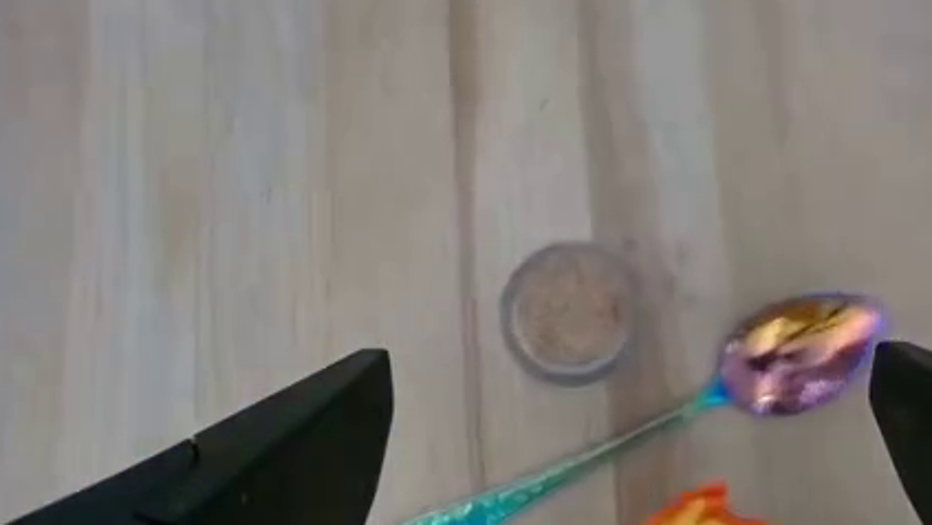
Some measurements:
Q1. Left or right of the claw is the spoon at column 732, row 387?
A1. Hmm, right.

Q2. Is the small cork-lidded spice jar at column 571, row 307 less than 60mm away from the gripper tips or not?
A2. no

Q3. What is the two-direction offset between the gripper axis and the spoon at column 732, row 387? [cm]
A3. You'd move 5cm right and 8cm down.

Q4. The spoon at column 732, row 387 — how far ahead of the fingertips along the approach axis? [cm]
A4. Approximately 12cm.

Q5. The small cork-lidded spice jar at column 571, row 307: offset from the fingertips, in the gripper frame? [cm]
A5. Move 1cm left, 5cm down and 14cm forward.

